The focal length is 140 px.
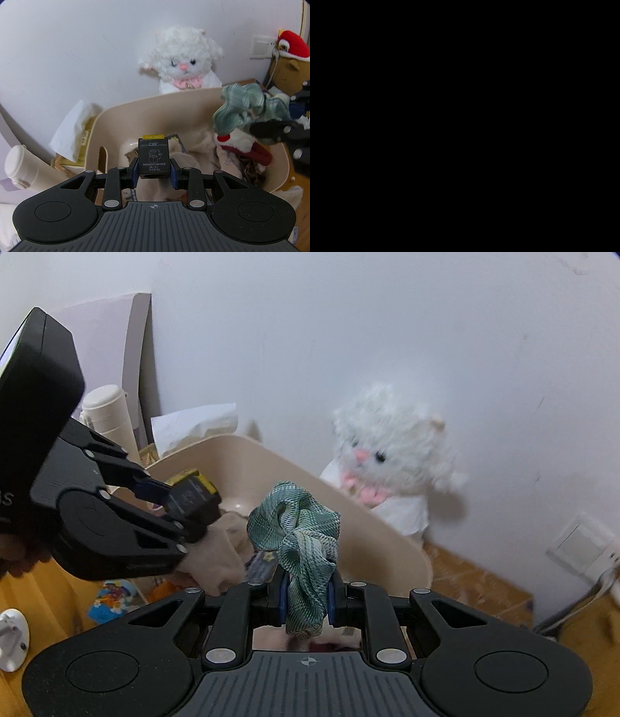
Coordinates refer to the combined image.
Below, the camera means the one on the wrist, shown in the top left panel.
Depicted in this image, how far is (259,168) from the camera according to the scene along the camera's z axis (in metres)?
0.187

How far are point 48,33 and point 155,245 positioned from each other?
34.9 centimetres

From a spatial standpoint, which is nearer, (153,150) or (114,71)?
(153,150)

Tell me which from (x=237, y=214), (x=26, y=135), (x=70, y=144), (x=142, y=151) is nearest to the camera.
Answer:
(x=237, y=214)

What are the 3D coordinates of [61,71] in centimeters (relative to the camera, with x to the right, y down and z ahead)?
(-19.8, -14.1, 26.2)

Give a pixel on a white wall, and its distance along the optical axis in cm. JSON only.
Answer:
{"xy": [77, 48], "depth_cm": 23.8}

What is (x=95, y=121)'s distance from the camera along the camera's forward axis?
0.783 ft

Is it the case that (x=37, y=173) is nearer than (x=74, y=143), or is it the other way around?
(x=37, y=173)

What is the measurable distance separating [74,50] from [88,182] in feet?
0.921

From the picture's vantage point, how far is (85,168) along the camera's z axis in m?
0.190

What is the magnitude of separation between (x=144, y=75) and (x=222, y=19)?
24.4 cm

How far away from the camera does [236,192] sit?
0.068m

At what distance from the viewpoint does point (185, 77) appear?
0.239 metres

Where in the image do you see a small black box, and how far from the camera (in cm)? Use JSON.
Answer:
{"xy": [153, 157], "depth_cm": 13.7}

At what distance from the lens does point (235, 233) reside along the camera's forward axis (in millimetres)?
42

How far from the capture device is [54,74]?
0.854ft

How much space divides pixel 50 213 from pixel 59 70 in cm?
31.6

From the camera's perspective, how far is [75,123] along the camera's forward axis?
268mm

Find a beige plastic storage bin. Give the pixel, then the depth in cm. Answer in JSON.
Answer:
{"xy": [147, 101], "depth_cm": 25.2}

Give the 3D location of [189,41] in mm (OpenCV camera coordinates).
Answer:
(60, -149, 195)
